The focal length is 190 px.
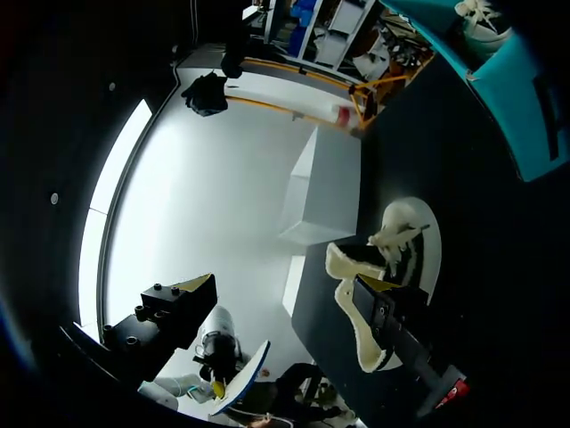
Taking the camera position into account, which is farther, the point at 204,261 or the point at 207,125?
the point at 207,125

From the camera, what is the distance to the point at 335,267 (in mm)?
233

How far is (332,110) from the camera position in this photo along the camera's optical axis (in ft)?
6.805

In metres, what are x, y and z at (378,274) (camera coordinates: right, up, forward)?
(0.104, -0.070, 0.187)

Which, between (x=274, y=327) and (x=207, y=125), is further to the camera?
(x=207, y=125)

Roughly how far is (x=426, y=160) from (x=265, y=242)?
57.68 inches

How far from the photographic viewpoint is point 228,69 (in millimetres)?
1459

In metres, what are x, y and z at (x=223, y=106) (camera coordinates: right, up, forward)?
(-0.480, 0.809, 1.227)

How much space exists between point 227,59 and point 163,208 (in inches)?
64.12

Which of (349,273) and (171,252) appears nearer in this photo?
(349,273)

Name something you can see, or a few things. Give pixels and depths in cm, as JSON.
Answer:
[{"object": "white box", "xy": [312, 191], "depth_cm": 43.4}, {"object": "shoe", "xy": [398, 234], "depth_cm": 19.8}, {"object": "insole", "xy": [359, 326], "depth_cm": 22.0}]

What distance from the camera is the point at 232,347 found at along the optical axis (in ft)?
1.230

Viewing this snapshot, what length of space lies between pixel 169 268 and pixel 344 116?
99.07 inches

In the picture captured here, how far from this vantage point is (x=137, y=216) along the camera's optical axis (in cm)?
142.0

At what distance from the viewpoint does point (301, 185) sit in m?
0.837

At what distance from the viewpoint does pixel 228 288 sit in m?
1.465

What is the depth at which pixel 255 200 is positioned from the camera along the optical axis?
166.1 cm

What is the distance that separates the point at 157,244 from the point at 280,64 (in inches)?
86.13
